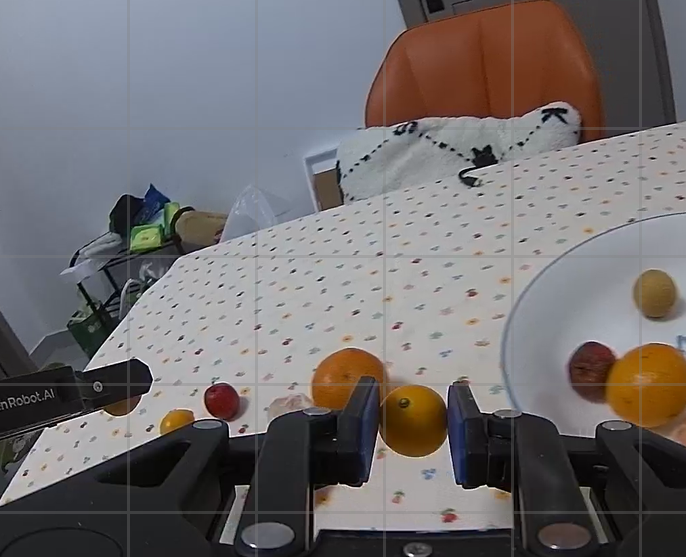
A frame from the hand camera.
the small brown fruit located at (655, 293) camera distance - 23.7 centimetres
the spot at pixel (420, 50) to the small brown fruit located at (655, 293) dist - 86.9 centimetres
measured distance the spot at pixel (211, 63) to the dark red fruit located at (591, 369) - 183.3 centimetres
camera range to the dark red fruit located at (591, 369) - 21.2 centimetres
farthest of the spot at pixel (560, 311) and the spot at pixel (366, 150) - the spot at pixel (366, 150)
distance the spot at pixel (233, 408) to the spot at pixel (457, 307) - 16.7 centimetres
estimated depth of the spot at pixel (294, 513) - 6.4 centimetres
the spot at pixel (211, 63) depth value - 172.3 centimetres
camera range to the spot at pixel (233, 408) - 32.7 centimetres
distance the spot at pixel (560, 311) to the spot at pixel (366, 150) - 74.5 centimetres
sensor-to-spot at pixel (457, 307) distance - 34.2 centimetres
